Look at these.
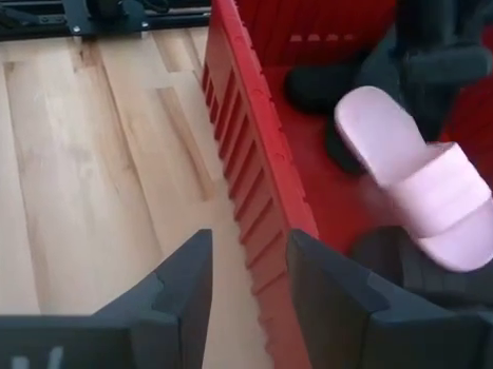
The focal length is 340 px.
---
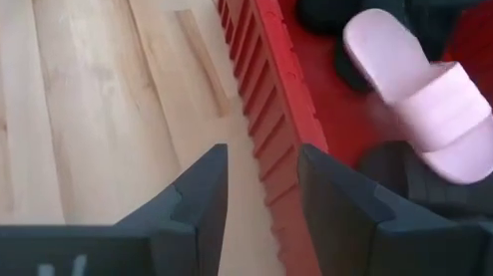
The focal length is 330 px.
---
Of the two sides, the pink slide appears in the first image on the right.
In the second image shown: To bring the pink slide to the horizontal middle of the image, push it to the left.
